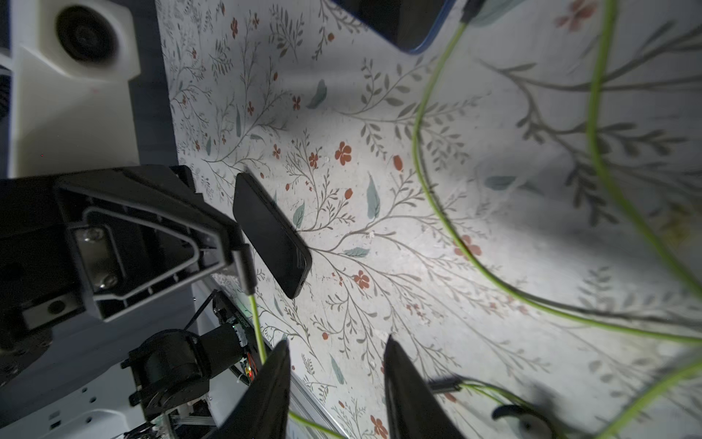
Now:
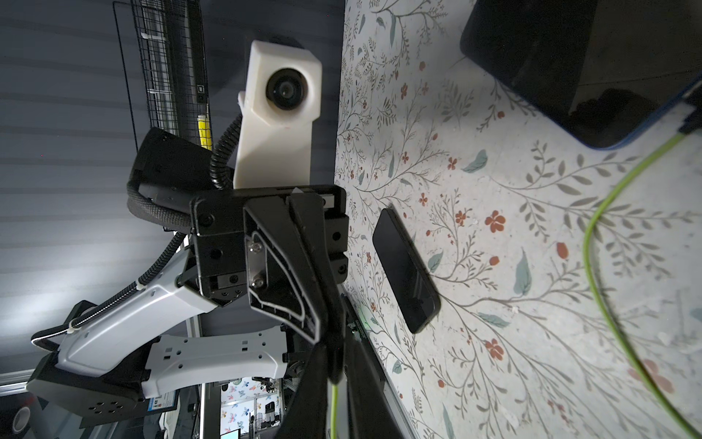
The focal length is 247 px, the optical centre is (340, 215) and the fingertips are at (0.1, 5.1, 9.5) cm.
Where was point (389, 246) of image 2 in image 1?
[252, 215]
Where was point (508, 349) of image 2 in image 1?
[372, 274]
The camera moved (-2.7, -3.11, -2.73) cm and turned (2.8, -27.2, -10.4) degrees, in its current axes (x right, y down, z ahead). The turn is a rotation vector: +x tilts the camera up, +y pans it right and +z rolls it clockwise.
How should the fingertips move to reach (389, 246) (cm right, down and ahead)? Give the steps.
In image 1: (252, 215)
Lens distortion: small, but non-square pixels can throw off triangulation
Estimated depth ≈ 33.9 cm
Right of the camera ≈ 6.8 cm
Down from the camera ≈ 3.9 cm
From the fingertips = (right, down, depth) − fingertips = (6.8, 3.9, 33.9) − (0.1, 5.1, 9.5) = (6.7, -1.2, 24.4) cm
Is that point where the fingertips would close? no
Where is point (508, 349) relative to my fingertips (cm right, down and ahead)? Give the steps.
In image 1: (372, 274)
Lens distortion: small, but non-square pixels can throw off triangulation
Estimated depth ≈ 18.5 cm
Right of the camera ≈ 12.7 cm
Down from the camera ≈ 9.4 cm
From the fingertips = (right, down, depth) − fingertips = (12.7, 9.4, 18.5) − (0.1, 5.1, 9.5) = (12.6, 4.3, 9.0) cm
Is that point where the fingertips would close? no
